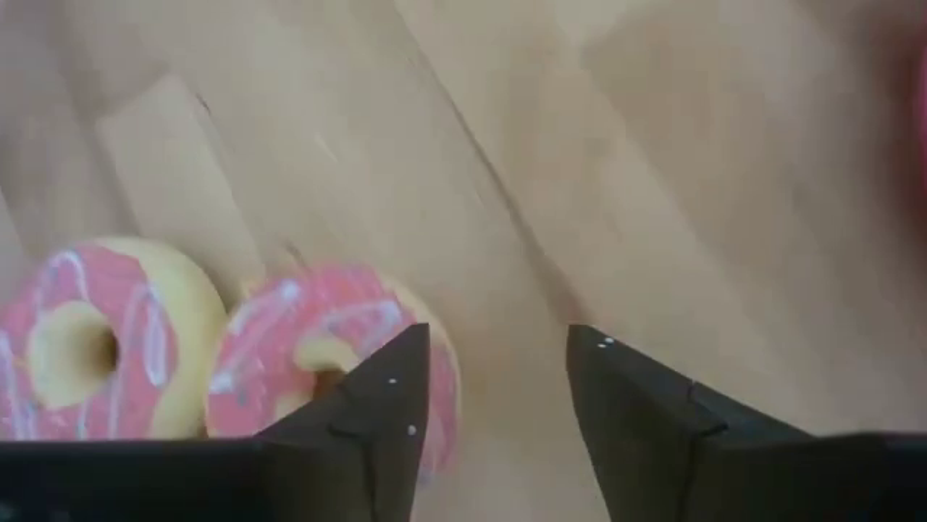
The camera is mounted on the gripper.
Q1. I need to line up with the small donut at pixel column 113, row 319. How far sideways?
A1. Should be 12.3 centimeters to the left.

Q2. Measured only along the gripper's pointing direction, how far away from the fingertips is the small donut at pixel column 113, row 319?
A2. Approx. 4.0 centimeters.

